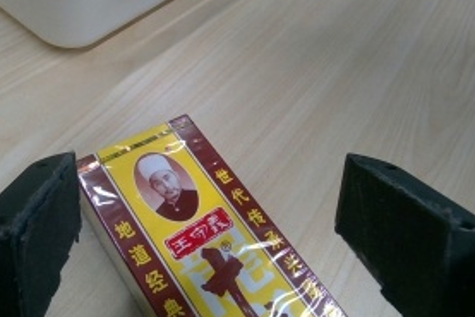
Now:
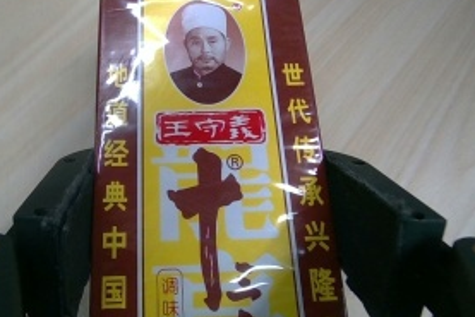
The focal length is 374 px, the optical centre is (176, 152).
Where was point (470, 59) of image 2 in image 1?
[393, 146]
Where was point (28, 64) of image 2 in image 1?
[76, 138]
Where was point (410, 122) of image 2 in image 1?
hidden
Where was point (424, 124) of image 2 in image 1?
hidden
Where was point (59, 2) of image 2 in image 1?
[97, 91]
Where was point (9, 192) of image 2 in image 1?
hidden
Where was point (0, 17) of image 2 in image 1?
[50, 100]
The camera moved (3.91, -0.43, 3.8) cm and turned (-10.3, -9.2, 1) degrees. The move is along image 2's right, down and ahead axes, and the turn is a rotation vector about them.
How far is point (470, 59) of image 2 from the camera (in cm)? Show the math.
Same point in image 1: (393, 146)
Lens distortion: small
Without the rotation = (393, 146) rotated by (10.3, 9.2, -1) degrees = (488, 68)
Parallax in x = 488 − 470 = 18 px
Pixels from centre = 488 − 176 = 312 px
Depth = (focal length × move right − pixels from centre × move ahead) / parallax = (374 × 3.91 − 312 × 3.8) / 18 = (1462.34 − 1185.6) / 18 = 276.74 / 18 = 15.4 cm
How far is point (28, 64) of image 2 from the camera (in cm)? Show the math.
Same point in image 1: (76, 138)
Lens distortion: small
Without the rotation = (76, 138) rotated by (10.3, 9.2, -1) degrees = (136, 72)
Parallax in x = 136 − 28 = 108 px
Pixels from centre = 136 − 176 = -40 px
Depth = (focal length × move right − pixels from centre × move ahead) / parallax = (374 × 3.91 − (-40) × 3.8) / 108 = (1462.34 − (-152)) / 108 = 1614.34 / 108 = 14.9 cm
